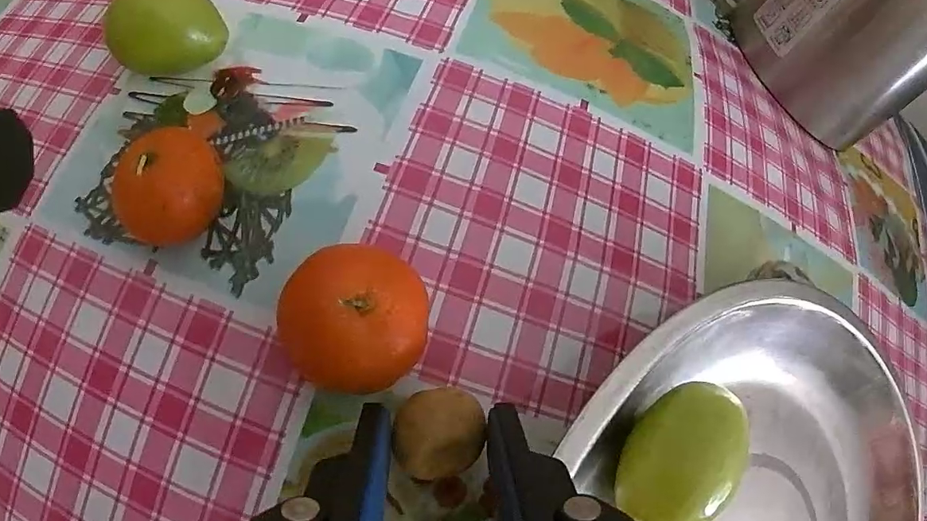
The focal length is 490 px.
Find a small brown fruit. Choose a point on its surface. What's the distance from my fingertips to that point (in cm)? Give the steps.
Where the fingertips would meet: at (437, 427), depth ~ 12.9 cm
Small brown fruit: at (439, 433), depth ~ 12.0 cm
Forward = object depth - fingertip depth = 12.0 - 12.9 = -0.9 cm
Right of the fingertips ~ 0.0 cm
Down from the fingertips ~ -0.1 cm
Total distance = sqrt(forward**2 + right**2 + down**2) = sqrt((-0.9)**2 + 0.0**2 + (-0.1)**2) = 0.9 cm
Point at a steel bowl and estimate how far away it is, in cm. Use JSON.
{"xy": [833, 351], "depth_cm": 14.8}
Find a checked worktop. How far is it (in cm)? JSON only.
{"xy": [515, 191], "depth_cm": 16.5}
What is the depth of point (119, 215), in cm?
12.1
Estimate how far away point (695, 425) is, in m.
0.119
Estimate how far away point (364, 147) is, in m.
0.160
